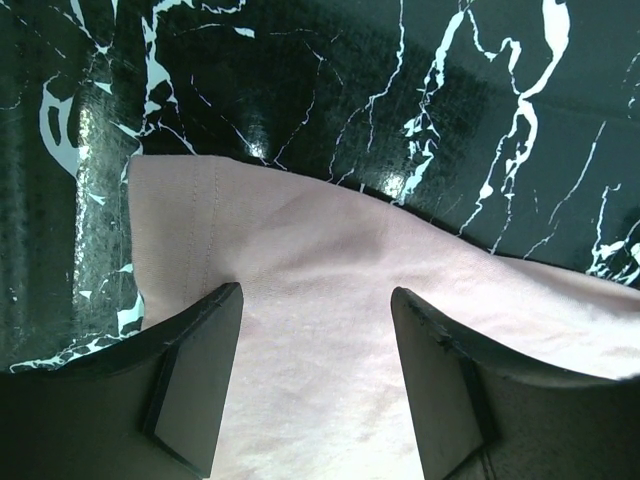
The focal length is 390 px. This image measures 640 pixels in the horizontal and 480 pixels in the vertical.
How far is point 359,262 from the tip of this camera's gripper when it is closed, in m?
0.028

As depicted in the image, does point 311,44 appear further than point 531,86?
No

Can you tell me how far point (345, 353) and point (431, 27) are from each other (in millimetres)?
148

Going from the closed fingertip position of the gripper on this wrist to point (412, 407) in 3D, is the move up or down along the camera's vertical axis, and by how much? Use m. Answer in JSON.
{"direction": "down", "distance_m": 0.032}

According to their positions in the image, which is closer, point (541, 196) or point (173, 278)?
point (173, 278)

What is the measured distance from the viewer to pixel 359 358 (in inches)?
7.97

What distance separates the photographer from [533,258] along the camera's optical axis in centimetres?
21.3

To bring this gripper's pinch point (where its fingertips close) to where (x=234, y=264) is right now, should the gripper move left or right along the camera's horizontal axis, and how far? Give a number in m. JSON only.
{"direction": "left", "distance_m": 0.032}

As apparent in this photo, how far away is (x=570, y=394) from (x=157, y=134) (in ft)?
0.421

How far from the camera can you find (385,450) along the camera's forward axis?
24.9cm

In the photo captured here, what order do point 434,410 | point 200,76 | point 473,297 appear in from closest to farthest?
point 434,410, point 200,76, point 473,297

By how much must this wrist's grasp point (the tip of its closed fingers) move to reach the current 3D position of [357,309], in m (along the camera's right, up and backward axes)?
(0.019, -0.012, -0.036)

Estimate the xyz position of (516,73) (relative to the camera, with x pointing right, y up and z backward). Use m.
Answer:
(0.080, 0.069, -0.157)

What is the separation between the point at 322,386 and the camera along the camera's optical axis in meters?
0.204

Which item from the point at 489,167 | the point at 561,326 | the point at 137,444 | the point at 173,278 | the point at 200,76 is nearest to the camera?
the point at 137,444

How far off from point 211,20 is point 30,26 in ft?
0.157

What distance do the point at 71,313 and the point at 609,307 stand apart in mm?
289

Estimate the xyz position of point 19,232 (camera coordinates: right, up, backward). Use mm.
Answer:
(-100, 4, -128)

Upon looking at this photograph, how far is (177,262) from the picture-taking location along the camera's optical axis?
147 millimetres

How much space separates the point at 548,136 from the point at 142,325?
0.196 meters

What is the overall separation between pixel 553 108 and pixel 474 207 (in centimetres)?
5.4

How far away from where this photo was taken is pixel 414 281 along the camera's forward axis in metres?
0.182

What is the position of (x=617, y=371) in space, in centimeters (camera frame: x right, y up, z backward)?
(22.7, -9.8, -29.6)

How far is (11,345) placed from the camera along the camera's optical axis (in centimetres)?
14.4

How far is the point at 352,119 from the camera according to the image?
145mm

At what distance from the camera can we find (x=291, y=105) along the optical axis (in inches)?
5.36
